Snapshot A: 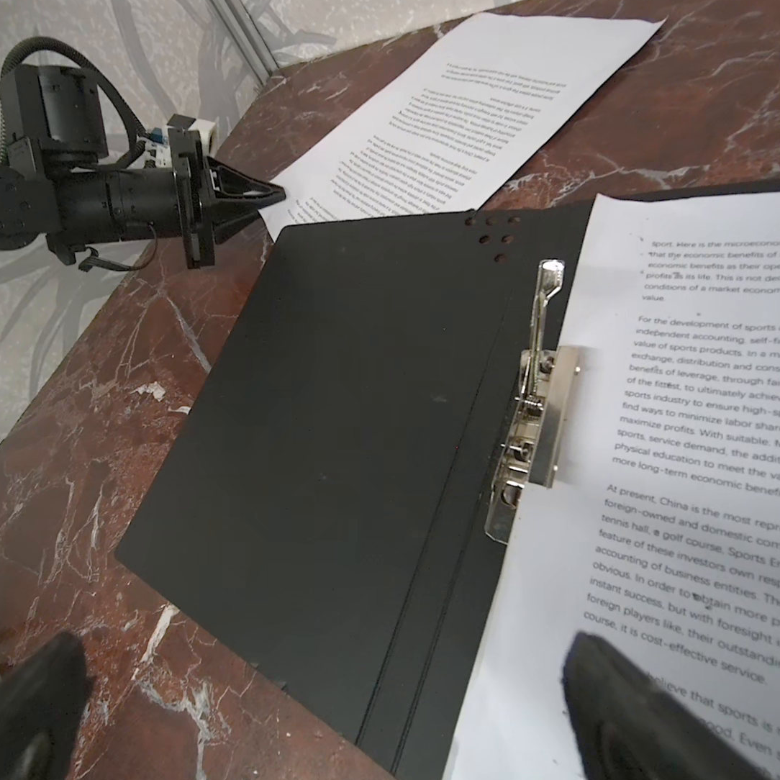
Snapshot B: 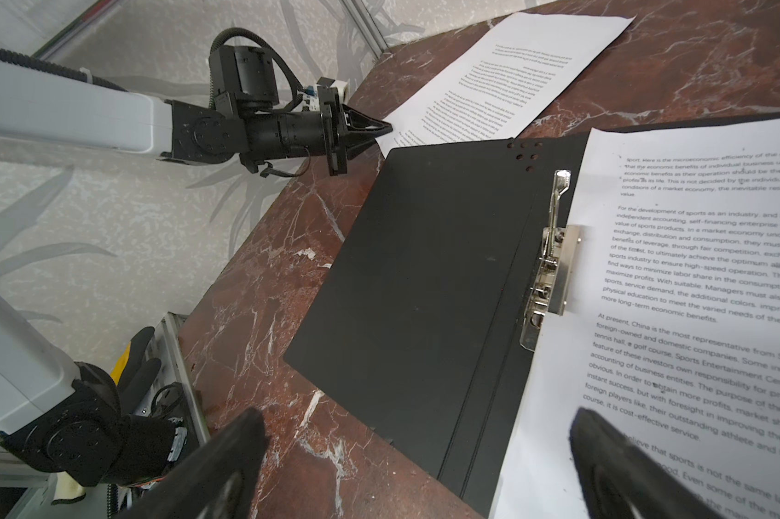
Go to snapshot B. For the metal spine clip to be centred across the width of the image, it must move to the left.
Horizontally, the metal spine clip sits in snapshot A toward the right.
